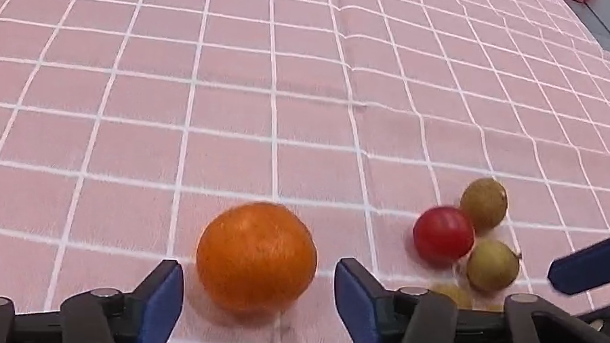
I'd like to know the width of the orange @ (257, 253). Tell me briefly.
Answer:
Maybe 4.6 cm.
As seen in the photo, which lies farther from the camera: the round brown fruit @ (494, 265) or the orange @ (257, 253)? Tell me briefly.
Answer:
The round brown fruit is farther.
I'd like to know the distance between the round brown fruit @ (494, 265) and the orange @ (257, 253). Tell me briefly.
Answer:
It comes to 12.1 cm.
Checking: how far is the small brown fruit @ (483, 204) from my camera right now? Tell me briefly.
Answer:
I'd estimate 24.8 cm.
